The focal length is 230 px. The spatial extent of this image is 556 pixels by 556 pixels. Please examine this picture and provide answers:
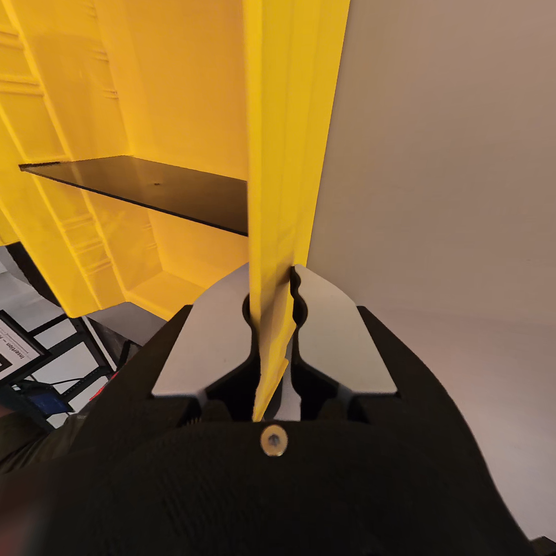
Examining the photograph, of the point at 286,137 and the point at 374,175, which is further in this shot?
the point at 374,175

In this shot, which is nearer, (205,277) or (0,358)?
(205,277)

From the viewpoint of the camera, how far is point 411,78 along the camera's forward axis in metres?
0.111

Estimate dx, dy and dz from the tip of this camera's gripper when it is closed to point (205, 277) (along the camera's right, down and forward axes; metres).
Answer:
(-0.074, 0.007, 0.096)

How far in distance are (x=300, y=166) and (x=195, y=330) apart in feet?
0.277

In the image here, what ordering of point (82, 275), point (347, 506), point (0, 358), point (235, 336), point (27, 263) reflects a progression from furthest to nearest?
point (0, 358), point (27, 263), point (82, 275), point (235, 336), point (347, 506)

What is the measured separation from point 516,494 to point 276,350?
0.870 ft

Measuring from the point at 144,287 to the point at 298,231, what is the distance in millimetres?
202

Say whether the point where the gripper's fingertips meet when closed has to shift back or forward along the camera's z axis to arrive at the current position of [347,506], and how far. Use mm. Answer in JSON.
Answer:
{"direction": "back", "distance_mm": 104}

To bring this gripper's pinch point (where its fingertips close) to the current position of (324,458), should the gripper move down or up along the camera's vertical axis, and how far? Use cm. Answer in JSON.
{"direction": "down", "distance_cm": 4.4}

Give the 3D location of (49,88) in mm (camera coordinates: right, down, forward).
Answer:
(-157, -131, 161)

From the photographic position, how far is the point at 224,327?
0.277 feet

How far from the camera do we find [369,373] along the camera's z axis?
0.224 feet

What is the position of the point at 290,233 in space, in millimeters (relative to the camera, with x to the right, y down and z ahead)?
(6, -23, 119)

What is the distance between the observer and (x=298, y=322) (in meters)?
0.103

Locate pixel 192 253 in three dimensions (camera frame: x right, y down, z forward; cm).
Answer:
(-8.5, -2.4, 23.3)

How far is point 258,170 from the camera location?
77mm

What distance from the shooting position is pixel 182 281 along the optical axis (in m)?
0.257

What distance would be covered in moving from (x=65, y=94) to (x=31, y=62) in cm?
1.9

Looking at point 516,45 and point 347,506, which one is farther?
point 516,45

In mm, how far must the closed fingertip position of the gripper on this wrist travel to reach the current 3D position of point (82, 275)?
192

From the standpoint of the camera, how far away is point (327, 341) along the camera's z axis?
7.8cm

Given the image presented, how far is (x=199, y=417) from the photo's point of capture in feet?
0.209

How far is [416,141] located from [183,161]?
6.42 inches

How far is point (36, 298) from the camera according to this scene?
7.341ft

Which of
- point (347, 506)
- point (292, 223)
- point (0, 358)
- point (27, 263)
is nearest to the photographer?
point (347, 506)

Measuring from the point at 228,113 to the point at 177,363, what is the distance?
0.160 metres
